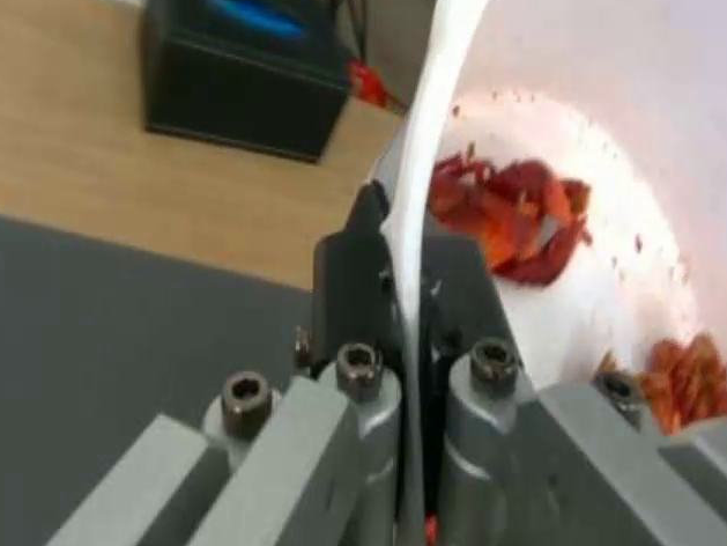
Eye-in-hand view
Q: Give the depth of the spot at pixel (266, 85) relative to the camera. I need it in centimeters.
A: That's 56.3 centimeters.
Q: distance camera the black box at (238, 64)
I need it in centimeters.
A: The depth is 53.7 centimeters.
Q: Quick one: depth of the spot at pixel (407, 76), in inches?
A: That's 105.8 inches.
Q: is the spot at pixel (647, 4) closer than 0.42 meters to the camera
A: Yep.
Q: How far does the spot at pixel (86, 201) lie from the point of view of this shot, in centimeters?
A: It's about 51.5 centimeters away.
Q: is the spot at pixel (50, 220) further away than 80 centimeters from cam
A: Nope.
